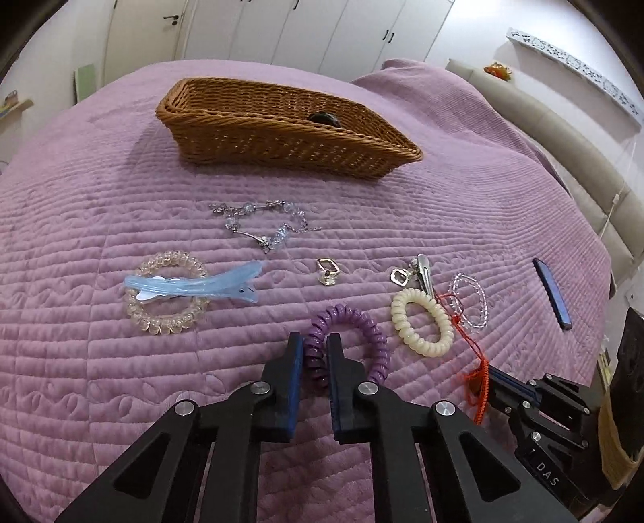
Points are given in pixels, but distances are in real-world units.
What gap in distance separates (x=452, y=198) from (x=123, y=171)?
18.31 inches

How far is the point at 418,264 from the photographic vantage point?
20.4 centimetres

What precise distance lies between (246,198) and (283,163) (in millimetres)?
68

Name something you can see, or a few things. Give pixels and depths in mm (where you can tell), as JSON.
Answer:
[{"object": "bedspread", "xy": [120, 386], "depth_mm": 82}, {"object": "purple coil tie", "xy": [372, 334]}, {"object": "wicker basket", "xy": [281, 141], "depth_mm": 196}, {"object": "blue hair clip", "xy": [188, 288], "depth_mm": 116}]

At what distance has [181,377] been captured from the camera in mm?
98

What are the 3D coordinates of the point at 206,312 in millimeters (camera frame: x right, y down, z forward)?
(-59, 20, 123)

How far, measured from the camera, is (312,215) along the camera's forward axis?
20.4cm

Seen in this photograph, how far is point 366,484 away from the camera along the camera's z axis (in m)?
0.090

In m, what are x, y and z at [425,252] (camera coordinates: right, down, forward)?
(0.108, -0.023, 0.230)

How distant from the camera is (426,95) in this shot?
37.13 inches

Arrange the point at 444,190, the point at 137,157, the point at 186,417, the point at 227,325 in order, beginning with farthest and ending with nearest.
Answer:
the point at 444,190, the point at 137,157, the point at 227,325, the point at 186,417

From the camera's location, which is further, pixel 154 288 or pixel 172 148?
pixel 172 148

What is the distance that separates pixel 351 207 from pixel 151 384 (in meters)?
0.214

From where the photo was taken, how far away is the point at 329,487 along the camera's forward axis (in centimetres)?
8.6

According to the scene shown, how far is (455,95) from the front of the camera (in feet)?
2.818

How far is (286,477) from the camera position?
0.278 feet

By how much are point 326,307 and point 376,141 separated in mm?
175

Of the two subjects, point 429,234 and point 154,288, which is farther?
point 429,234
